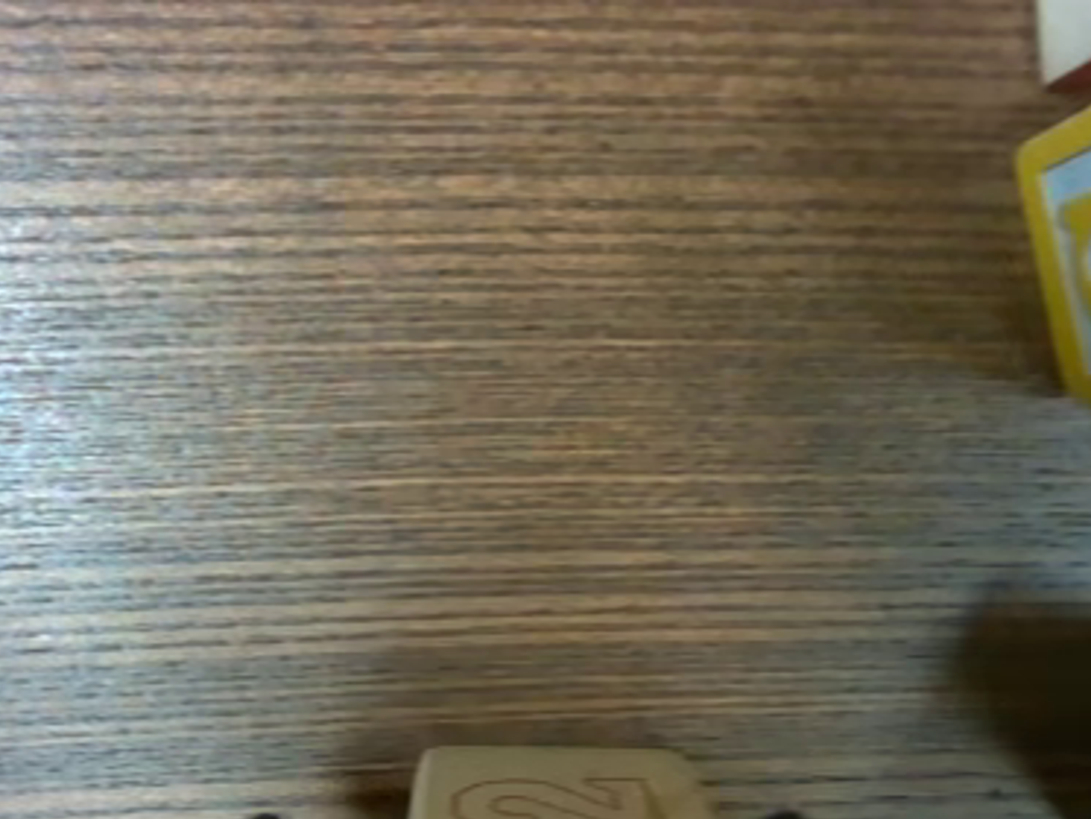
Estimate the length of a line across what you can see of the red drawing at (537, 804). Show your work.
Real span: about 2.0 cm
Edge pixels: (451, 804), (656, 804)
Span in the image = 656 - 451 = 205 px
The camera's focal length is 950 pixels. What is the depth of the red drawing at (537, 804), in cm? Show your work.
Distance = focal length * real span / span in the image = 950 * 2.0 / 205 = 9.3 cm
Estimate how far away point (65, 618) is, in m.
0.107
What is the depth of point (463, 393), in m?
0.106
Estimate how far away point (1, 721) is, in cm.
10.8
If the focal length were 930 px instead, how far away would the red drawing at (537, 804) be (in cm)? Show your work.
Distance = focal length * real span / span in the image = 930 * 2.0 / 205 = 9.1 cm
